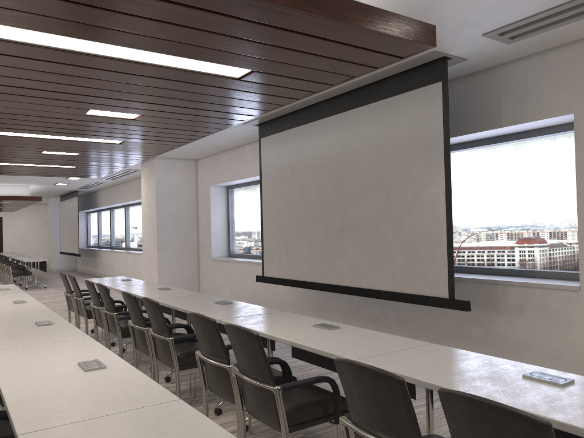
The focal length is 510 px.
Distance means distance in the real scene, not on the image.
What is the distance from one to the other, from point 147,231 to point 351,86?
6442mm

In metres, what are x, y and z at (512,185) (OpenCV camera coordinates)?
(2.22, -0.34, 5.08)

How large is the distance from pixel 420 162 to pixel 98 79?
284 centimetres

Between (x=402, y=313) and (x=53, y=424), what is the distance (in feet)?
14.8

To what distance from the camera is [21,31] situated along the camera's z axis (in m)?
2.54

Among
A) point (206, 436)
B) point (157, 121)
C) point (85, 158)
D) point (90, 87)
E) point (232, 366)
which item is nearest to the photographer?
point (206, 436)

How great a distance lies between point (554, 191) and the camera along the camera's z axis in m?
4.73

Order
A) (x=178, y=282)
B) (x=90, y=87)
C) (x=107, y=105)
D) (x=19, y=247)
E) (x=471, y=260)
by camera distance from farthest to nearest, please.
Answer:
1. (x=19, y=247)
2. (x=178, y=282)
3. (x=471, y=260)
4. (x=107, y=105)
5. (x=90, y=87)

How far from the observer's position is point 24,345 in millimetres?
3073

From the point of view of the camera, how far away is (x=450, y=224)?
4.43 metres

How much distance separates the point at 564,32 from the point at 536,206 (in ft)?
5.37

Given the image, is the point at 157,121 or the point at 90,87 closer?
the point at 90,87

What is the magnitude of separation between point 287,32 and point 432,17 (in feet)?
4.95

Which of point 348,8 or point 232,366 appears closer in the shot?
point 348,8

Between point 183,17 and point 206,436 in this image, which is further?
point 183,17

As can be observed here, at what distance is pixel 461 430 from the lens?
161cm

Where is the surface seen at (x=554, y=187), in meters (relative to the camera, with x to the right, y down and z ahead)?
(2.46, -0.30, 4.73)

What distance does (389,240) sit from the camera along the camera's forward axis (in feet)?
16.5

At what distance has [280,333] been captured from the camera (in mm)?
3218

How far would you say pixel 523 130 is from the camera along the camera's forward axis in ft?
16.0

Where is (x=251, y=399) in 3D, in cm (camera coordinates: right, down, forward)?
(-22, 100, 281)

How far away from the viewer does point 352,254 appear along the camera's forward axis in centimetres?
550

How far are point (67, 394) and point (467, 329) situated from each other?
3995 millimetres
